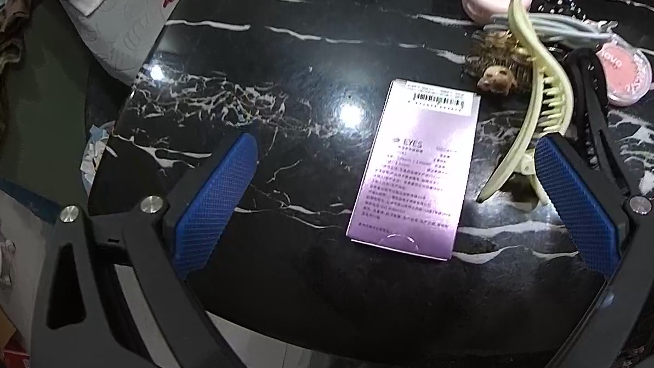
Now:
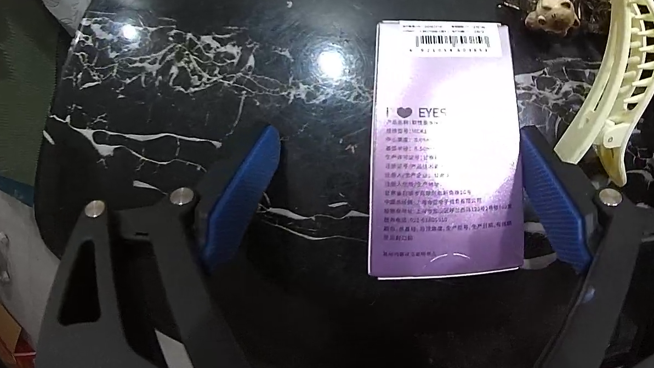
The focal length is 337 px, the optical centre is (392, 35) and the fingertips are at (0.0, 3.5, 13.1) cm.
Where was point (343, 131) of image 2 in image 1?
[343, 156]
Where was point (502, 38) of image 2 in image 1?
[474, 98]
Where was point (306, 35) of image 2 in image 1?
[321, 91]
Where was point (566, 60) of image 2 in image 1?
[510, 113]
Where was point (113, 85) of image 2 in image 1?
[175, 117]
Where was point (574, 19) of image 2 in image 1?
[511, 82]
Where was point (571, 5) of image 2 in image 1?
[509, 72]
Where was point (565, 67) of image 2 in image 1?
[509, 118]
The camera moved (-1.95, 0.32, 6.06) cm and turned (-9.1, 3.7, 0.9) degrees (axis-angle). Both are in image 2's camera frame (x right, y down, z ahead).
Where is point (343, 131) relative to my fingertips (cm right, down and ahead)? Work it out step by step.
In image 1: (343, 156)
Lens distortion: too large to triangulate
Depth ≈ 12.0 cm
Right of the camera = (x - centre x) * depth / focal length = (343 - 392) * 12.0 / 337 = -1.7 cm
Down from the camera = (y - centre y) * depth / focal length = (131 - 35) * 12.0 / 337 = 3.4 cm
Offset = (right, down, depth) - fingertips = (-1.7, 3.4, 12.0) - (0.0, 3.5, 13.1) = (-1.7, -0.1, -1.1) cm
Between the fingers? yes
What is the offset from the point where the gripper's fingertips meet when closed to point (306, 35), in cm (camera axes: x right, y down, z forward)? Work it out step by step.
In image 1: (321, 91)
Lens distortion: small
Without the rotation = (321, 91) rotated by (9.1, -3.7, -0.9) degrees = (300, 39)
Shift in x = 300 - 306 = -6 px, too small to triangulate
Depth ≈ 13.8 cm
Right of the camera = (x - centre x) * depth / focal length = (306 - 392) * 13.8 / 337 = -3.5 cm
Down from the camera = (y - centre y) * depth / focal length = (35 - 35) * 13.8 / 337 = 0.0 cm
Offset = (right, down, depth) - fingertips = (-3.5, 0.0, 13.8) - (0.0, 3.5, 13.1) = (-3.5, -3.5, 0.7) cm
Between the fingers? no
